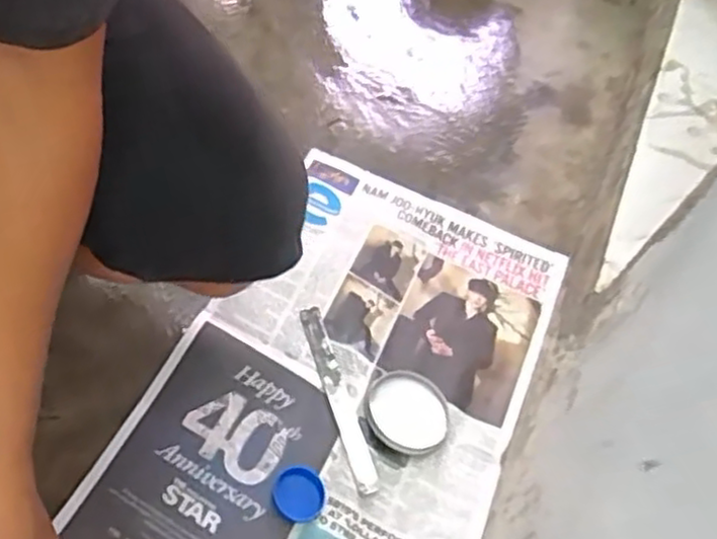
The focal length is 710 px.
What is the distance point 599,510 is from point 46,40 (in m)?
0.40

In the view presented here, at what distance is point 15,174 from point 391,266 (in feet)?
1.68

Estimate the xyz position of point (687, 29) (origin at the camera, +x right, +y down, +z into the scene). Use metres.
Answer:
(0.407, -0.307, 0.970)

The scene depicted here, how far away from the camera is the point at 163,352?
2.247 feet

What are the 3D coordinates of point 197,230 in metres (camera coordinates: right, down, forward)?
(-0.107, -0.026, 0.459)

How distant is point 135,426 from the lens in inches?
25.25

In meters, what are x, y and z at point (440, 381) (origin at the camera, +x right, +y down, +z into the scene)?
(0.075, 0.109, 0.742)

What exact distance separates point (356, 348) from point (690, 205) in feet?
1.05

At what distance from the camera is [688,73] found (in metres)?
0.91

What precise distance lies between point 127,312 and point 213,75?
0.32 m

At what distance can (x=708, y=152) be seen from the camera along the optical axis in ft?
2.75

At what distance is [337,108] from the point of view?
95.9 cm

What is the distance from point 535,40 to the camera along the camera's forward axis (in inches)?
44.83

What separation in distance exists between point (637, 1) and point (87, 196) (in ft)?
3.53

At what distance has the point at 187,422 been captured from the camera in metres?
0.65

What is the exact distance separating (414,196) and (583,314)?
26.4 centimetres

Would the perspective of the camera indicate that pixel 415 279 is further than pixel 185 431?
Yes

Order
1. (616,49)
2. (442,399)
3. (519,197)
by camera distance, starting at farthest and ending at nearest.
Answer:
(616,49), (519,197), (442,399)

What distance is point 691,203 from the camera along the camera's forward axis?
538mm

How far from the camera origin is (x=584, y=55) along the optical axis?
1139 millimetres

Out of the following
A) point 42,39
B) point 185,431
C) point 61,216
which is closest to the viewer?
point 42,39

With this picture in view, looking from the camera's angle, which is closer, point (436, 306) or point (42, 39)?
point (42, 39)

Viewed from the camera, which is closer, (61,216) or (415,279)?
(61,216)
